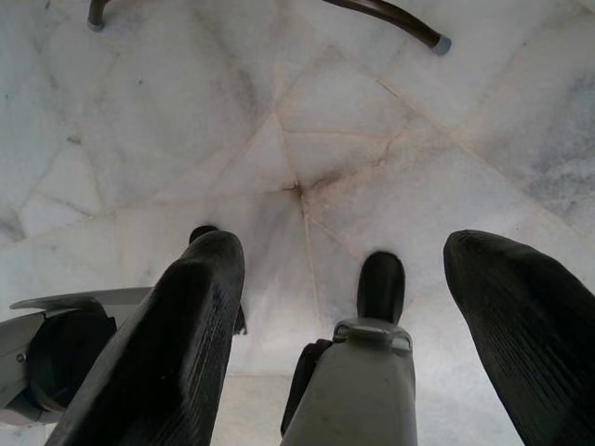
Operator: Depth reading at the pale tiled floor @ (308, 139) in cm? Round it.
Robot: About 63 cm
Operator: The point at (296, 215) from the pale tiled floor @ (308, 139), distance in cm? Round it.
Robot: About 13 cm
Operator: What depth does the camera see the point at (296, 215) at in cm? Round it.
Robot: About 64 cm
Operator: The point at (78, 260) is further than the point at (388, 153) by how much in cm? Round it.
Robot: About 13 cm
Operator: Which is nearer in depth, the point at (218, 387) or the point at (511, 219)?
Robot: The point at (218, 387)
